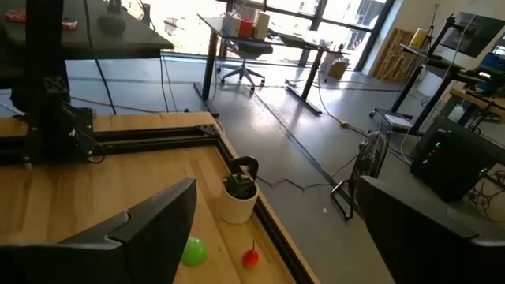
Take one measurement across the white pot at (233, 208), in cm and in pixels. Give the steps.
True size ≈ 7.7 cm
Edge pixels: (217, 205), (253, 206)
Size in the image = √((253 - 217)² + (206 - 205)²) = 36 px
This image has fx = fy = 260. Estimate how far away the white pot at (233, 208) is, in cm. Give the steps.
Depth = focal length × true size / size in the image = 260 × 7.7 / 36 = 55.6 cm
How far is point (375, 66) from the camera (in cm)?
543.7
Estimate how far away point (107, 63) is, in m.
2.989
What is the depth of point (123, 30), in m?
0.904
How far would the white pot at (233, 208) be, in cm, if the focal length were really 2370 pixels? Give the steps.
Depth = focal length × true size / size in the image = 2370 × 7.7 / 36 = 506.9 cm
